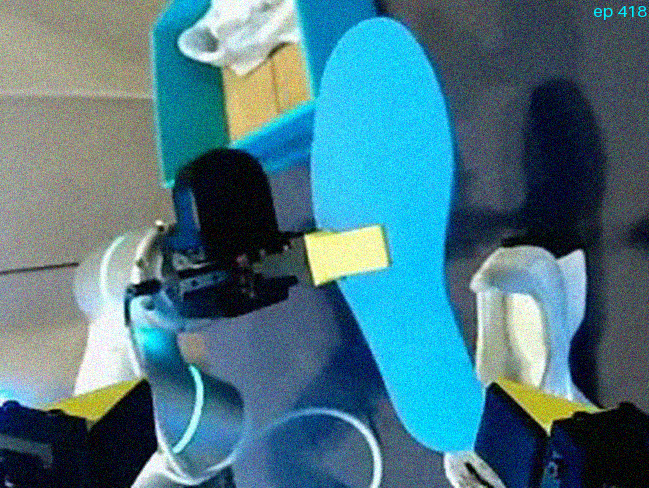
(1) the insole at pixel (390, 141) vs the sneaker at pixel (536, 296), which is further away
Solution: the sneaker
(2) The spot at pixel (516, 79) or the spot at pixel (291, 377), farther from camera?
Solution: the spot at pixel (291, 377)
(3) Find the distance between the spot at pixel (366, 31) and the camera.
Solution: roughly 0.232 m
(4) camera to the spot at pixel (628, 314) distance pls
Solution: roughly 0.362 m
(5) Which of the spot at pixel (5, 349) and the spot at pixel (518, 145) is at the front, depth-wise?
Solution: the spot at pixel (518, 145)
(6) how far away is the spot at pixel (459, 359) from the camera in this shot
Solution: roughly 0.232 m
